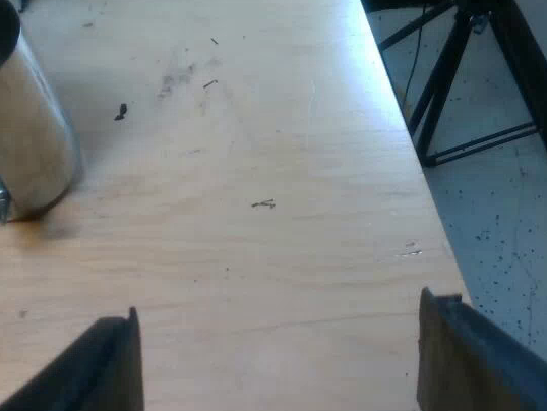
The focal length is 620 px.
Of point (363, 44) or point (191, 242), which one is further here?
point (363, 44)

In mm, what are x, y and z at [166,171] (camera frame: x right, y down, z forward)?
(-60, -19, 345)

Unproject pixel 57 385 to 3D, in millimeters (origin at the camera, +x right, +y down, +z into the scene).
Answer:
(-30, 25, 85)

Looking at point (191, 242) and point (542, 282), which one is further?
point (542, 282)

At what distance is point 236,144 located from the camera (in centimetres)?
35.6

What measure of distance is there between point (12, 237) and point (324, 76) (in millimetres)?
203

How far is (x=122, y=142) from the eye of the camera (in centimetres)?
35.6

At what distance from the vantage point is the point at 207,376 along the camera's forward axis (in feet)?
0.92

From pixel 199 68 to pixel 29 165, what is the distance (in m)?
0.13

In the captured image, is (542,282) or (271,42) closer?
(271,42)

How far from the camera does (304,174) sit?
34.5cm

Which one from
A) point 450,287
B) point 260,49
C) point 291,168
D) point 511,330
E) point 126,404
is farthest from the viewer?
point 511,330

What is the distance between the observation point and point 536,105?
1379 millimetres

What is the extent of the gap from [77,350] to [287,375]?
0.20 metres

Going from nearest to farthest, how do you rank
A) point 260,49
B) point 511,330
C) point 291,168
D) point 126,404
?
1. point 126,404
2. point 291,168
3. point 260,49
4. point 511,330

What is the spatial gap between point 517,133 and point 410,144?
1091 millimetres

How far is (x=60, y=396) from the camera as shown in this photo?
0.268 ft

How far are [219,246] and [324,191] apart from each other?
0.216 ft

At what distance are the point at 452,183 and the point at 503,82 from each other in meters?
0.33

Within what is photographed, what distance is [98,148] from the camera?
354 millimetres

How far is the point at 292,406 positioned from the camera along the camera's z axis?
272 millimetres

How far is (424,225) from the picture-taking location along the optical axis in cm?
32.7

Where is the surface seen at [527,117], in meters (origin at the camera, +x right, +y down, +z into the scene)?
(0.558, -0.193, 1.390)
